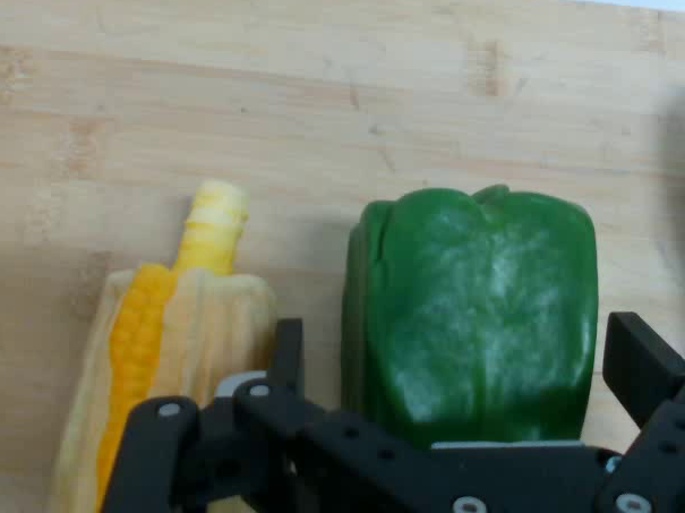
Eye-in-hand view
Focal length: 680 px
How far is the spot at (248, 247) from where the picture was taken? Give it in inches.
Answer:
9
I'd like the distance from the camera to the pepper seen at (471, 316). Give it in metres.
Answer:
0.16
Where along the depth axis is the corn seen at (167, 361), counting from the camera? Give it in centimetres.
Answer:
17
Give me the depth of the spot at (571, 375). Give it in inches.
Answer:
6
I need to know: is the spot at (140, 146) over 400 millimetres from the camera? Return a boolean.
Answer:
False
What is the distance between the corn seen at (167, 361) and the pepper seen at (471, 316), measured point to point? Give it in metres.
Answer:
0.07
